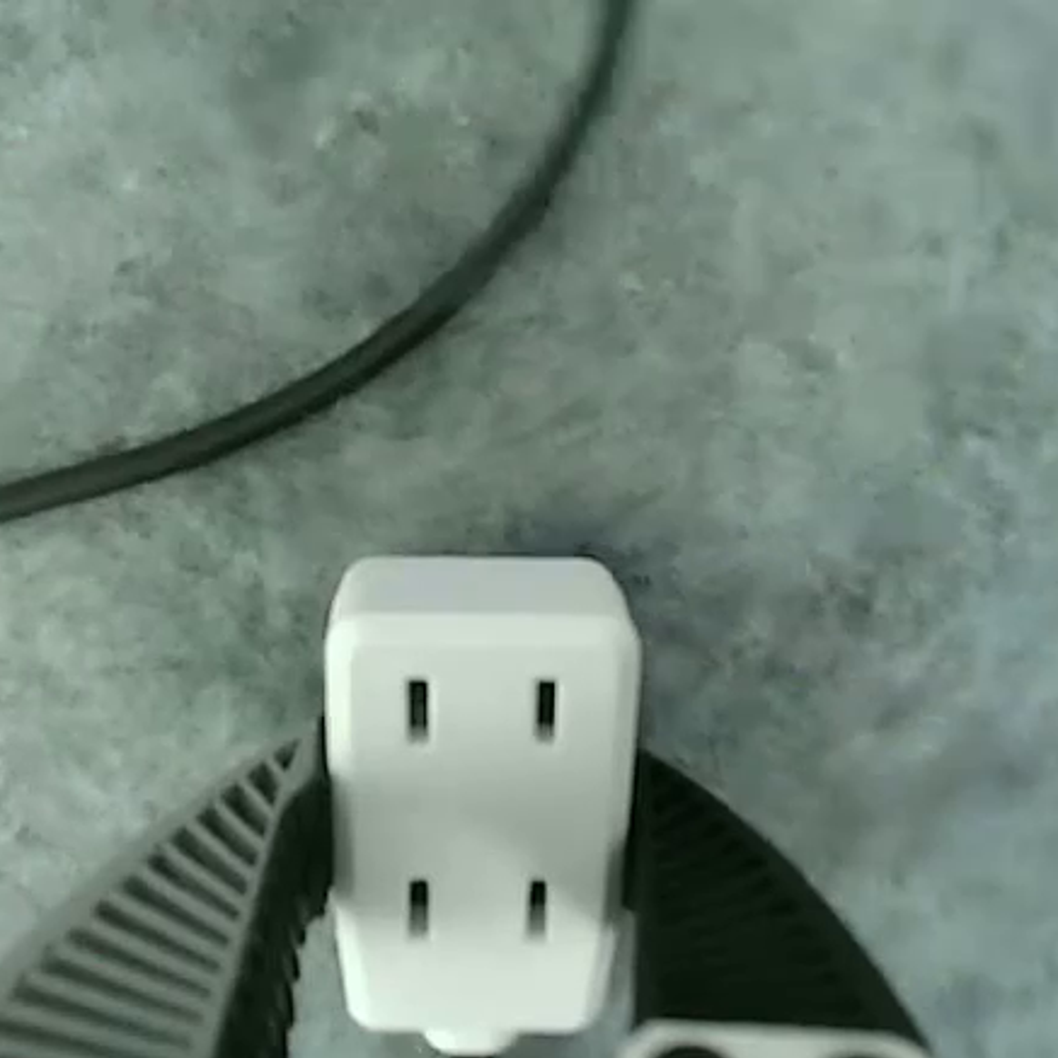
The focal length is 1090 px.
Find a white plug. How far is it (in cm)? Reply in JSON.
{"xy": [483, 676], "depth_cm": 10.3}
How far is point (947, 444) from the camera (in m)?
0.12
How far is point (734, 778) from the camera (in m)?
0.13
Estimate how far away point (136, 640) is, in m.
0.13
